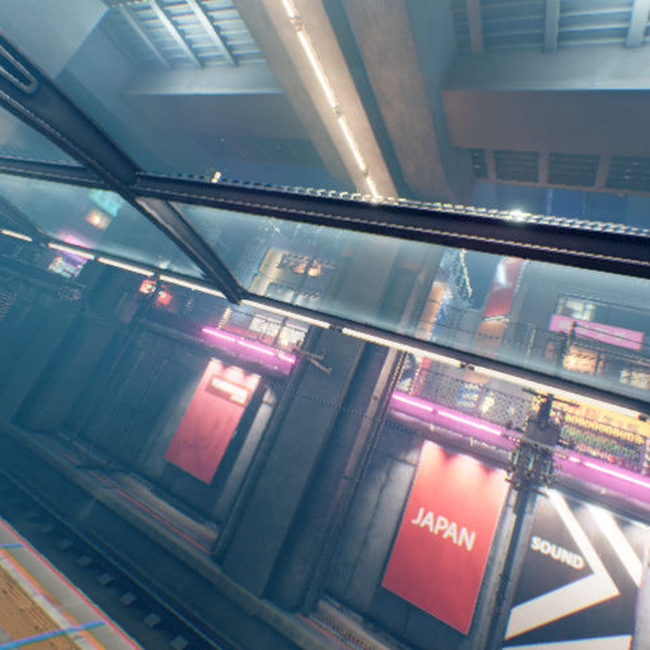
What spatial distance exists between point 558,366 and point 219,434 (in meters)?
12.5

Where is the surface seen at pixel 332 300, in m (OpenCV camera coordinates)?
(0.29, -0.94, 15.50)

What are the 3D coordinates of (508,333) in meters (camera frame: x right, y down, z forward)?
(11.28, 0.47, 25.80)

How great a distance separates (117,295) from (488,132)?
17678mm

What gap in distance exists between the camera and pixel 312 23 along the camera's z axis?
8.81 metres

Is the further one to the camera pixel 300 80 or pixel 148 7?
pixel 148 7

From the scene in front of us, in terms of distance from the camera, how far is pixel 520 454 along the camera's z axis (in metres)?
9.08

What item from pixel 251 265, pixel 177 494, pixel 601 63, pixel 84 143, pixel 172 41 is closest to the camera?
pixel 84 143

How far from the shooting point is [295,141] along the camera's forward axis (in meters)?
18.7

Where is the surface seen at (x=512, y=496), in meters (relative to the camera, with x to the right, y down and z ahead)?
(5.73, 5.18, 13.14)

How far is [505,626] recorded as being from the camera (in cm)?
1165

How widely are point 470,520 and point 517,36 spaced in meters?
13.3

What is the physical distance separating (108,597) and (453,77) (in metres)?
16.5

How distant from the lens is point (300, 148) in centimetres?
1897

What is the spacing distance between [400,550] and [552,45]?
1441cm

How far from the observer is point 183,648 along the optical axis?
11039mm

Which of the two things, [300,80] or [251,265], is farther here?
[251,265]

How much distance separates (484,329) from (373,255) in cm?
1573

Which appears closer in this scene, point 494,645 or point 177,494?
point 494,645

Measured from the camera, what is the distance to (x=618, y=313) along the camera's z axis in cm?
2410

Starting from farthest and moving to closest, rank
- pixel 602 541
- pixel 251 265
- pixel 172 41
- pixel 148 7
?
pixel 251 265 → pixel 172 41 → pixel 148 7 → pixel 602 541

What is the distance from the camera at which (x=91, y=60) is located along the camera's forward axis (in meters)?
16.4

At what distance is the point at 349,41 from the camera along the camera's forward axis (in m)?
9.35
